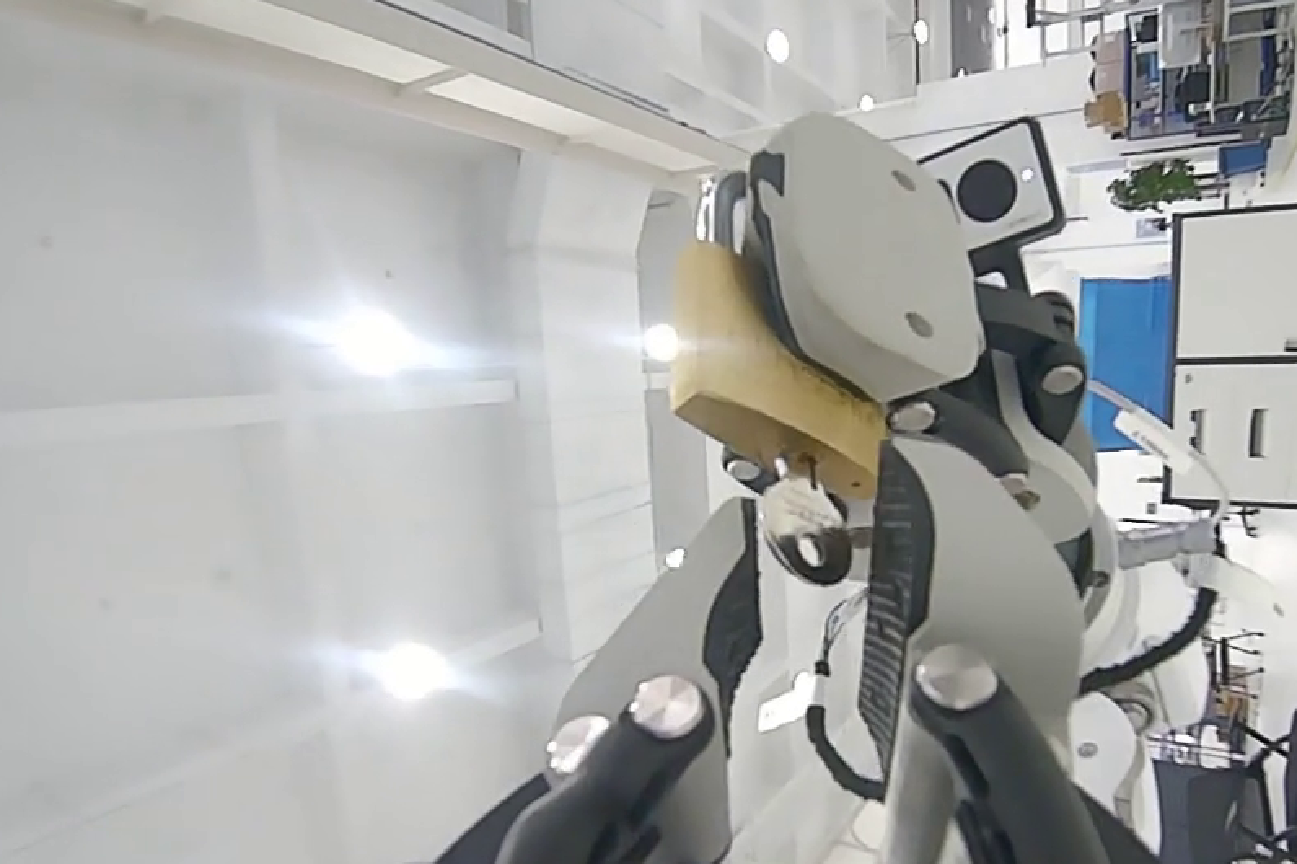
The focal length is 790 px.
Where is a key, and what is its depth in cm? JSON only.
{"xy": [805, 528], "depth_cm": 15.6}
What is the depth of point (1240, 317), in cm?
188.5
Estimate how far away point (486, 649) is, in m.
4.04
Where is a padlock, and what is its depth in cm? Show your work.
Pixel: (761, 364)
Endpoints: (673, 297), (854, 493)
Size in pixels = sqrt((854 - 673)^2 + (493 - 297)^2) = 267 px
Real size: about 5.4 cm
Distance from the camera = focal length * real size / size in pixels = 790 * 5.4 / 267 = 16.0 cm
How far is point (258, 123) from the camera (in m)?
2.92
